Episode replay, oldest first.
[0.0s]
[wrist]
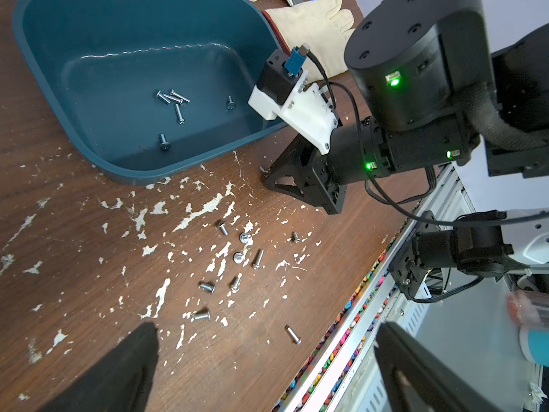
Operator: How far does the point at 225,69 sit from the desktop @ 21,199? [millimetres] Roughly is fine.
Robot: 259
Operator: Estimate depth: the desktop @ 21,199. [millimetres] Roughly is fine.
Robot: 184
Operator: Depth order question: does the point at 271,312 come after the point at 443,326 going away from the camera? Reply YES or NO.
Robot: NO.
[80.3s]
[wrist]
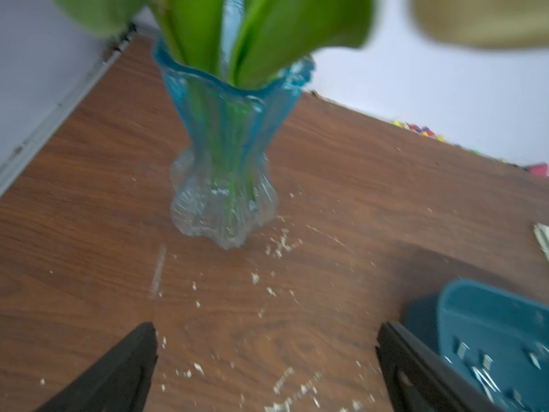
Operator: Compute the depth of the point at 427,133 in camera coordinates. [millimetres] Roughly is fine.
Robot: 478
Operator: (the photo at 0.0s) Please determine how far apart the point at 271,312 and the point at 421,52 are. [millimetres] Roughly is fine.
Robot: 267
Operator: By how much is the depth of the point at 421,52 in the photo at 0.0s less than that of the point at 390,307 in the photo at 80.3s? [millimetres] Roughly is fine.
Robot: 166
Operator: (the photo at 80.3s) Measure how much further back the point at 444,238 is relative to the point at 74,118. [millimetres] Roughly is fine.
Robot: 65
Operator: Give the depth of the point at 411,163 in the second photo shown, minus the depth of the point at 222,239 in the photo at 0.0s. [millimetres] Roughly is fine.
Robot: 142
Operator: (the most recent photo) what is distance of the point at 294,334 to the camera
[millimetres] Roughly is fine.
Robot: 247
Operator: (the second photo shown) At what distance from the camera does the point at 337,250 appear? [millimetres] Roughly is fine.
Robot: 301
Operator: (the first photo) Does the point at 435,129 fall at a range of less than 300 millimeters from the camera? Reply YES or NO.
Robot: YES.
